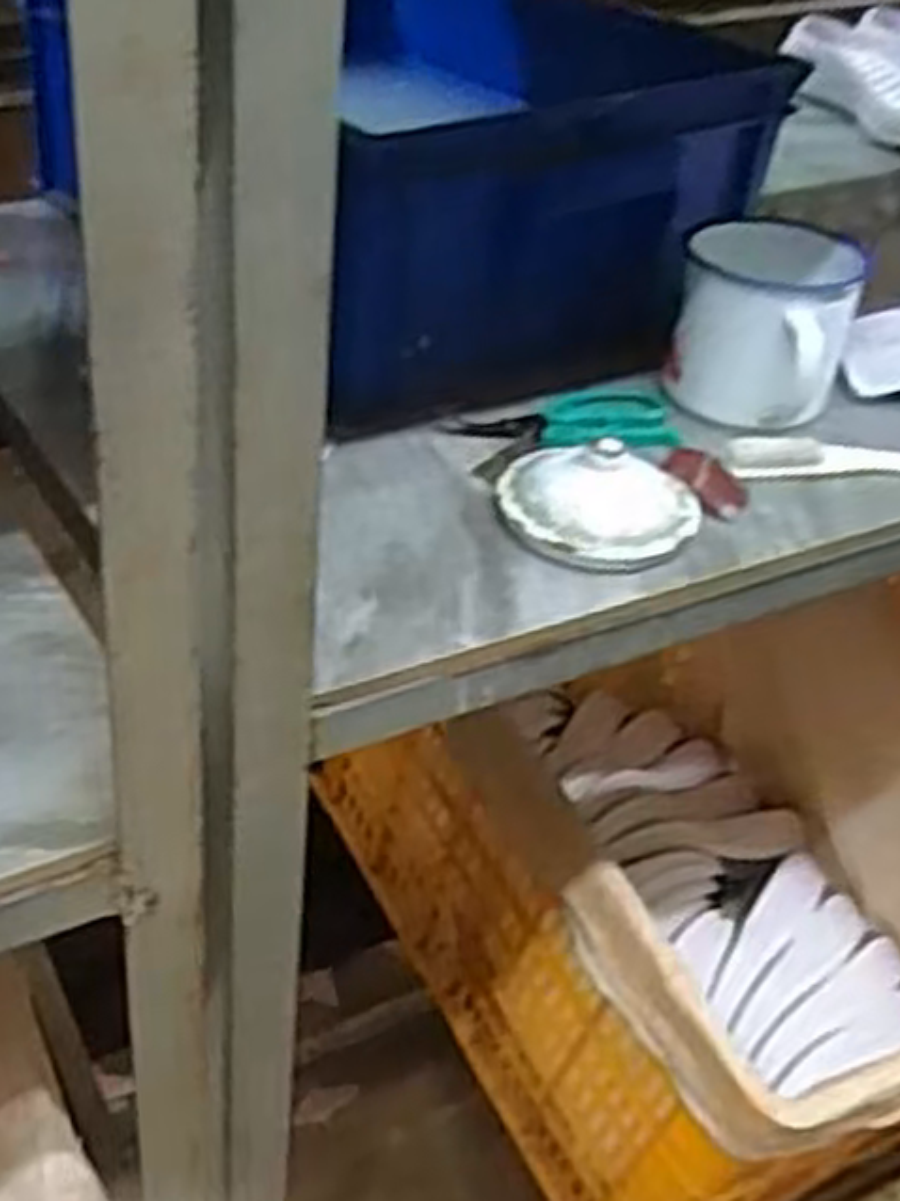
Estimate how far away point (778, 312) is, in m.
0.79
